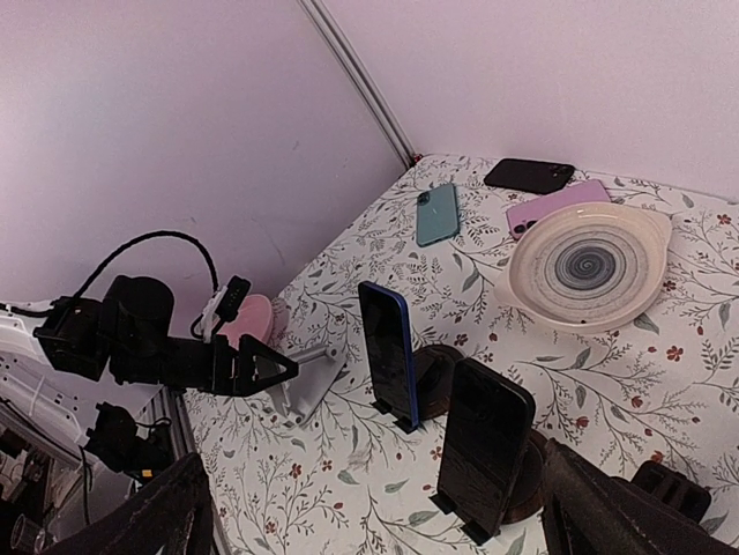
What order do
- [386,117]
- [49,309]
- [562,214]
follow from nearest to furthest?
[49,309], [562,214], [386,117]

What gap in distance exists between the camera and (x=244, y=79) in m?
0.645

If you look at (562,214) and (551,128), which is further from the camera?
(551,128)

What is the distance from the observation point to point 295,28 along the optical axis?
2.158 feet

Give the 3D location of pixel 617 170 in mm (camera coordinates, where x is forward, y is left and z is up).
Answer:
(465, -345, 147)

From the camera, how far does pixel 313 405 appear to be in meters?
0.486

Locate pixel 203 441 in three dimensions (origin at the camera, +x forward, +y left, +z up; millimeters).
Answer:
(544, 264, -260)

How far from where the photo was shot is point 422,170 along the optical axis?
2.547ft

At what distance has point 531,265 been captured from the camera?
441 millimetres

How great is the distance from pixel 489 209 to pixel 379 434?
36.1 centimetres

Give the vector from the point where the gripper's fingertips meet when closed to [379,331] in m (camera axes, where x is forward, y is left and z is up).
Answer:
(0.278, -0.006, -0.001)

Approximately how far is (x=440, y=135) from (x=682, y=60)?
1.648 ft

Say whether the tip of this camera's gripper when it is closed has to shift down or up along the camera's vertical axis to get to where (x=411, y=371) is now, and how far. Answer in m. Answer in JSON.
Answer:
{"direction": "down", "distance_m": 0.035}

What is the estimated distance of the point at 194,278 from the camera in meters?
0.712

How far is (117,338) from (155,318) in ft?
0.170

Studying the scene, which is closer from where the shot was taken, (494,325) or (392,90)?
(494,325)

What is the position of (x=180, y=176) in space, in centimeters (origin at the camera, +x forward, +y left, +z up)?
(64.4, 34.7, 18.0)

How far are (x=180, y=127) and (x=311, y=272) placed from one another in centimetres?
36.3

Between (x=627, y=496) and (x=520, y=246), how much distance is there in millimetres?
422

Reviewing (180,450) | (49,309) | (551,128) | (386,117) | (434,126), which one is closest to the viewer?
(49,309)

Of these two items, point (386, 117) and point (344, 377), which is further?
point (386, 117)

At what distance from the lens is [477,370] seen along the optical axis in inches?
9.82

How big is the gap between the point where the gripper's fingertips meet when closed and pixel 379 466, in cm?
31.8

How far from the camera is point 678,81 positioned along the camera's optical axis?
0.300 m

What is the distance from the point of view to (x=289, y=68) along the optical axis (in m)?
0.683

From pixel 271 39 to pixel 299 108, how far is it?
150 mm

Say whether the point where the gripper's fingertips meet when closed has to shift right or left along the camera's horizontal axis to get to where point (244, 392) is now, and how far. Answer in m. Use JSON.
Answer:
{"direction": "left", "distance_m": 0.133}
